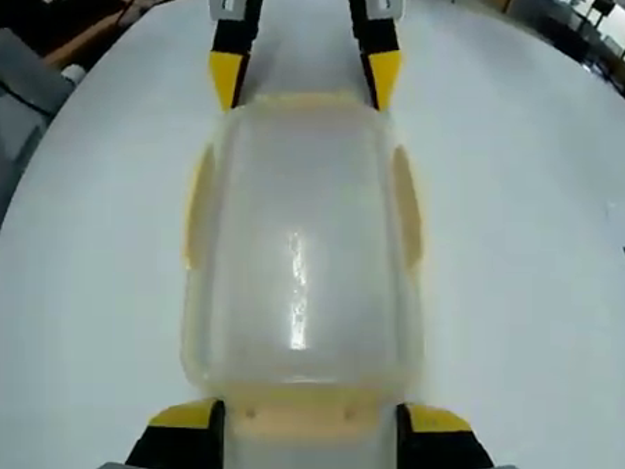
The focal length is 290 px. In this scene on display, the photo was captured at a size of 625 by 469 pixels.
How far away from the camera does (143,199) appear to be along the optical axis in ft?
0.524

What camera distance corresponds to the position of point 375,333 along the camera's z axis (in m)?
0.127

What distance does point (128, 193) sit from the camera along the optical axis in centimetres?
16.2

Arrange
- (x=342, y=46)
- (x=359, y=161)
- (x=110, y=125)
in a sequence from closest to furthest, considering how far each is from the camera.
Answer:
(x=359, y=161) → (x=110, y=125) → (x=342, y=46)

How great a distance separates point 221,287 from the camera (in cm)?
13.5

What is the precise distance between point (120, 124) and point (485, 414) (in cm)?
31.9

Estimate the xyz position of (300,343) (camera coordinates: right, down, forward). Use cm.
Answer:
(-0.5, 4.8, 12.4)

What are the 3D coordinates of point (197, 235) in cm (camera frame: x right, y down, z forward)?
(-6.0, -0.1, 14.6)

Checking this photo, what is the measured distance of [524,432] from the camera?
0.102 metres

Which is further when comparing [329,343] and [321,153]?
[321,153]

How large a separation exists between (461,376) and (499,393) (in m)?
0.027

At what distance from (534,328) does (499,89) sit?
237 mm

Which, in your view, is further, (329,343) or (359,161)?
(359,161)

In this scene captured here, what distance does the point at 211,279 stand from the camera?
0.137m

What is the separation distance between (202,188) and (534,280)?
0.672 feet

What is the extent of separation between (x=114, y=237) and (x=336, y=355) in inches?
5.61

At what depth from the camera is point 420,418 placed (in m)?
0.084

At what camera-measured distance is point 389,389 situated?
0.378 ft

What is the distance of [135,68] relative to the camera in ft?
0.784

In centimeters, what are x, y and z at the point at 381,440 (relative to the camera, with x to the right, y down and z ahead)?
(3.2, 9.0, 10.5)

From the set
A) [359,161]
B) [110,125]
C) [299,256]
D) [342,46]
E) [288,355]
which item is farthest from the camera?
[342,46]

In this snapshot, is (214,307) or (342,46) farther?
(342,46)

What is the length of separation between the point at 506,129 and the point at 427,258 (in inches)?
6.22
